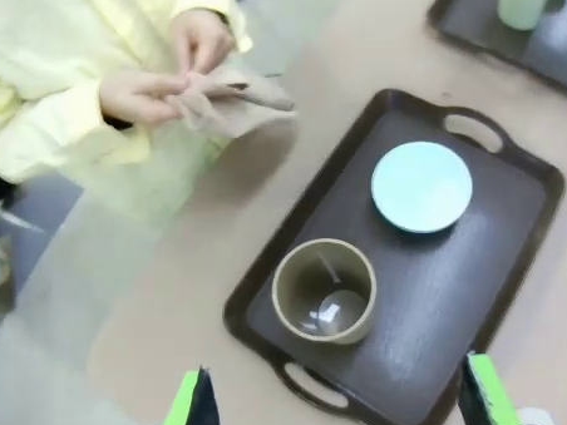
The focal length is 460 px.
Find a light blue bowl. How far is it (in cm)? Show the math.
Location: (422, 187)
Edge pixels: (371, 187), (472, 187)
Span in the image = 472 - 371 = 101 px
Real span ~ 11.6 cm
Depth = focal length * real span / span in the image = 460 * 11.6 / 101 = 52.8 cm
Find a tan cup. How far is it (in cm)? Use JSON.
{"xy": [324, 281], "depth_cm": 47.5}
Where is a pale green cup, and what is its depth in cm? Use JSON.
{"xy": [519, 14], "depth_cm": 60.1}
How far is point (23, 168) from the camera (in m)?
0.494
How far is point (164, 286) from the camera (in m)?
0.578
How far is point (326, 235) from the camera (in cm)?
56.4
